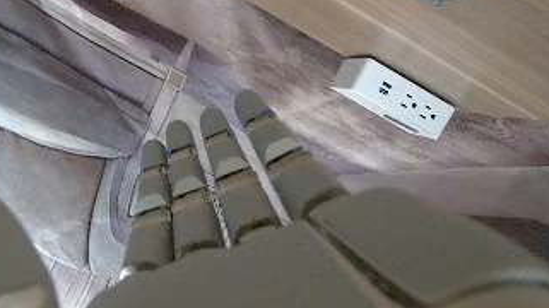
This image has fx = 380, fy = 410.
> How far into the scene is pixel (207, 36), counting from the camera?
573 mm.
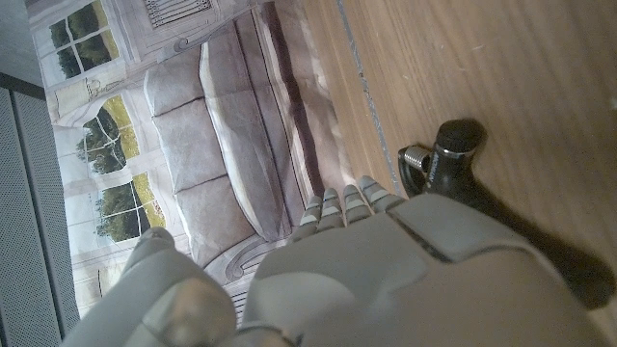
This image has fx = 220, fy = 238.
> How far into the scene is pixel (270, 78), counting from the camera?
565 mm.
